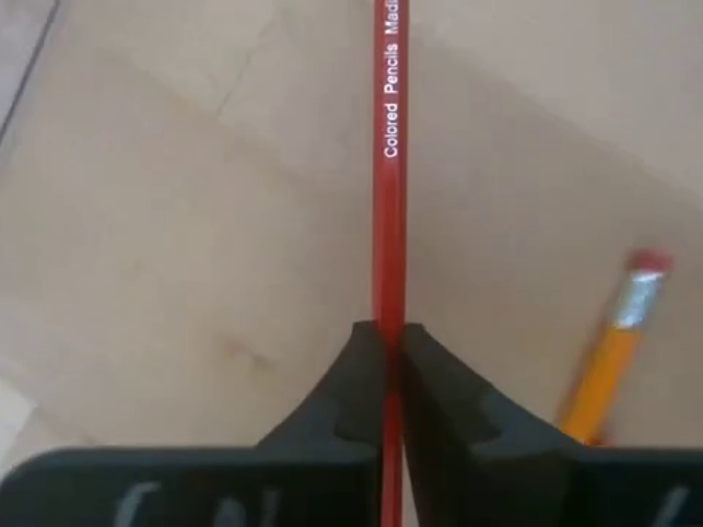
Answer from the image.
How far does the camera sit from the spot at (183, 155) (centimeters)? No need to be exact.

13 centimeters

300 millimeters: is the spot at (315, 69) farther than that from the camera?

No

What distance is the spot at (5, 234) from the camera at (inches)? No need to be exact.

5 inches

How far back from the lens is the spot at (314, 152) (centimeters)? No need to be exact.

13 centimeters

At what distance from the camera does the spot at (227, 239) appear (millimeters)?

129 millimeters

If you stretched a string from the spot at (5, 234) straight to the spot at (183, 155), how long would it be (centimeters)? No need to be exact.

6 centimeters

